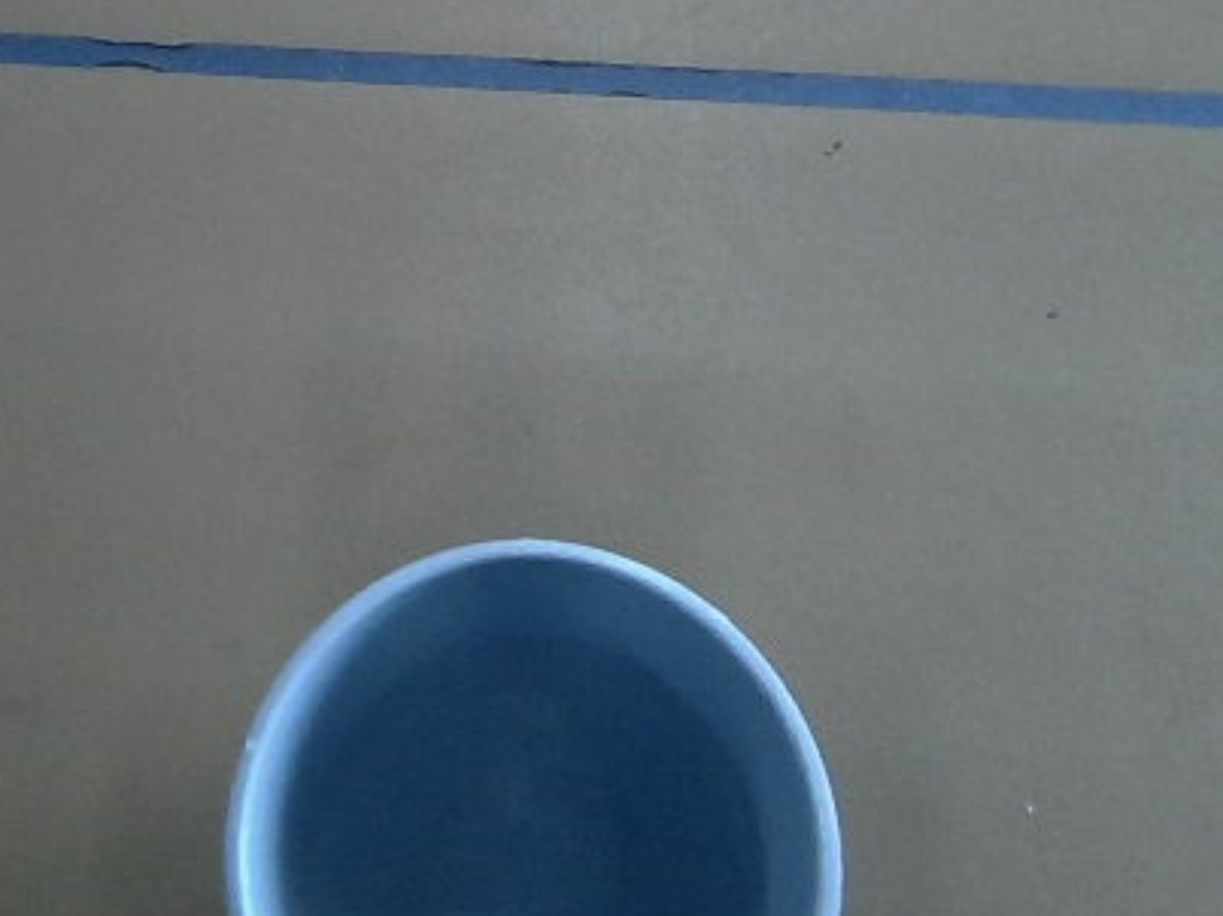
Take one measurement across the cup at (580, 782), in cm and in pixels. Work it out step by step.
Physical size ≈ 7.8 cm
Edge pixels: (238, 782), (826, 782)
Size in the image = 826 - 238 = 588 px
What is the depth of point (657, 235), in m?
0.341
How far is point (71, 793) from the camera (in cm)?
29.0
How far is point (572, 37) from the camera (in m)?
0.370
